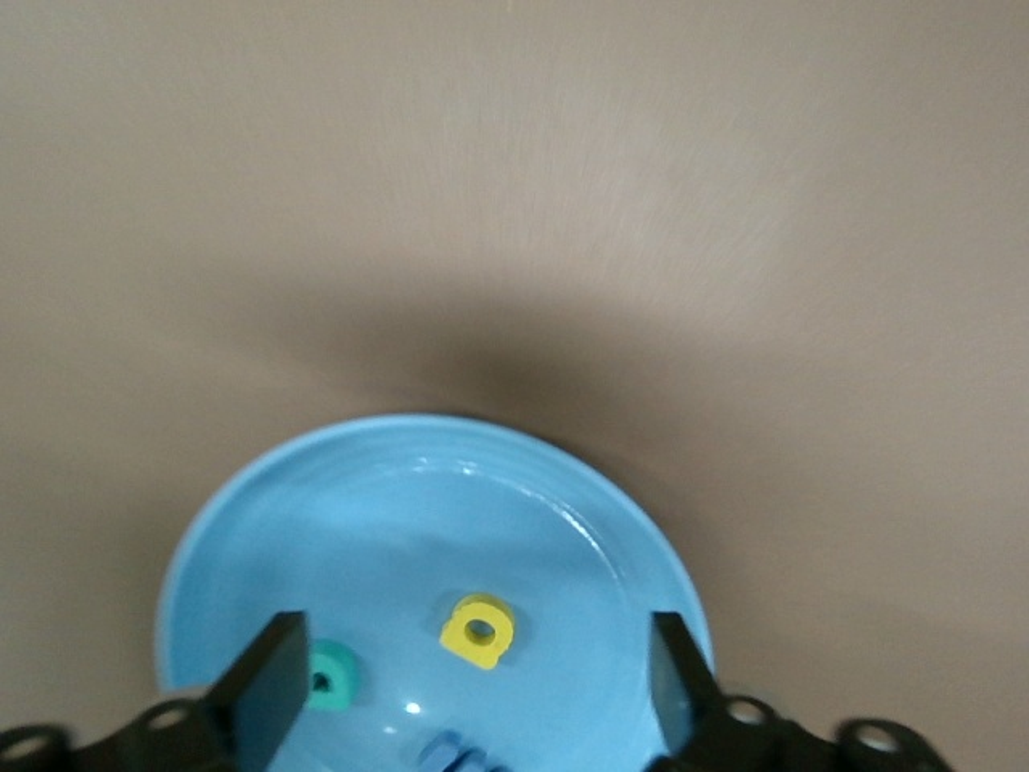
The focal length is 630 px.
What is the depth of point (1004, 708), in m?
0.239
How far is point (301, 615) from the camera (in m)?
0.149
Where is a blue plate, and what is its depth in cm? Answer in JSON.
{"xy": [373, 521], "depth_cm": 22.9}
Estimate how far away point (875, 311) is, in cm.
21.0
